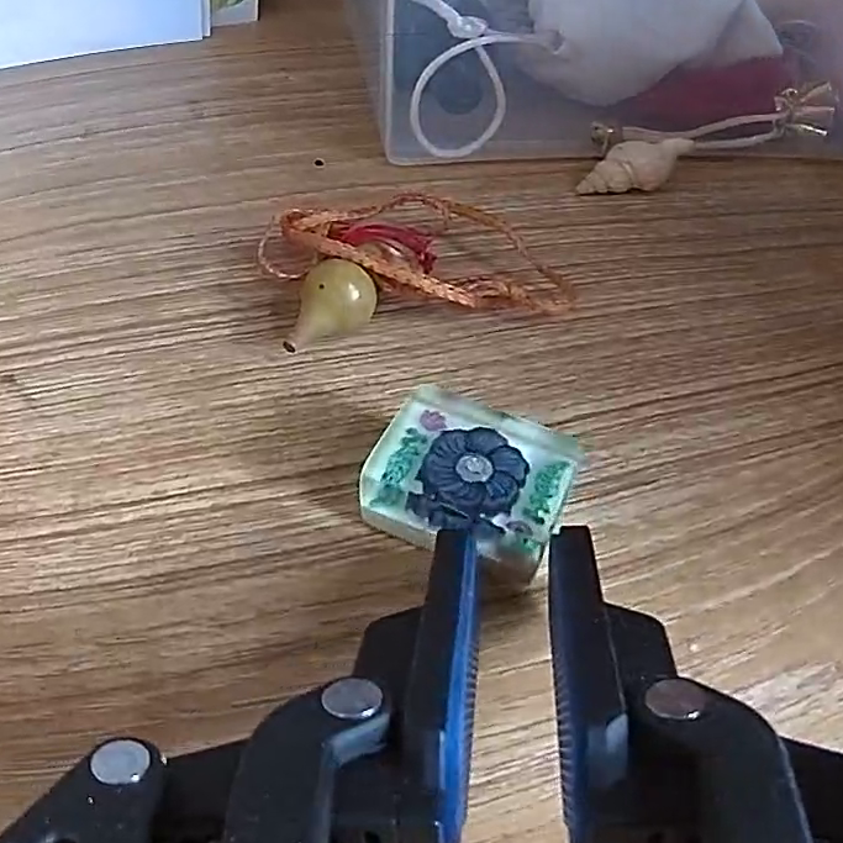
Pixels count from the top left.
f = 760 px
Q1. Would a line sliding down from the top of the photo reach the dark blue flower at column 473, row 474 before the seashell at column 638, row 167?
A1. no

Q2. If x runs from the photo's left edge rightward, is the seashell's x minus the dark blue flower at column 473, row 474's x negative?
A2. no

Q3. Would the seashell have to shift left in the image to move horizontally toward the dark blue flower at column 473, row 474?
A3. yes

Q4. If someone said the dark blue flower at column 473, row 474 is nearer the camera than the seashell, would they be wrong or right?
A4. right

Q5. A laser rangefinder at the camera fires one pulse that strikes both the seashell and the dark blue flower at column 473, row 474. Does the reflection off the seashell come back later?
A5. yes

